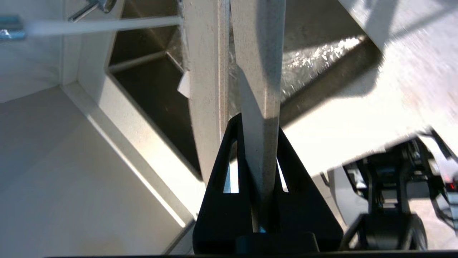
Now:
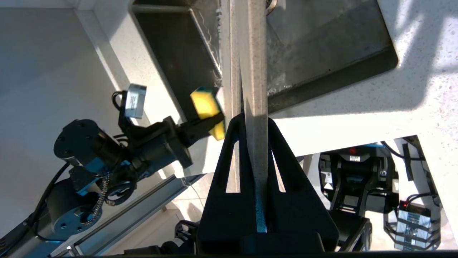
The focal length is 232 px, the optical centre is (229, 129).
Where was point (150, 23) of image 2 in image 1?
[133, 78]
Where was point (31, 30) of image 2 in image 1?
[22, 118]
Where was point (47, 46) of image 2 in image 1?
[40, 128]
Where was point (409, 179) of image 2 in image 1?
[446, 156]
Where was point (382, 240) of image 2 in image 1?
[441, 228]
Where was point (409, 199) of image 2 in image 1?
[454, 178]
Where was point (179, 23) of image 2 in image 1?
[161, 68]
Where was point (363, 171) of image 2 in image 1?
[392, 160]
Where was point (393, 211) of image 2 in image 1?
[440, 195]
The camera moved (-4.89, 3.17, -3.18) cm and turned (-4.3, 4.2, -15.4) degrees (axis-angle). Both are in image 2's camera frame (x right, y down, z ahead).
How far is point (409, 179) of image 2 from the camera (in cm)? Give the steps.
In image 1: (446, 156)
Lens distortion: small
Corrected for the turn = (446, 156) rotated by (4.3, -4.2, 15.4) degrees = (402, 188)
Disparity in y = 188 - 179 = 9 px, too small to triangulate
Estimated depth: about 89.6 cm
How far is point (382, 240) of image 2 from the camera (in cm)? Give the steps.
In image 1: (441, 228)
Lens distortion: small
Corrected for the turn = (441, 228) rotated by (4.3, -4.2, 15.4) degrees = (377, 249)
Disparity in y = 249 - 240 = 9 px, too small to triangulate
Estimated depth: about 125.1 cm
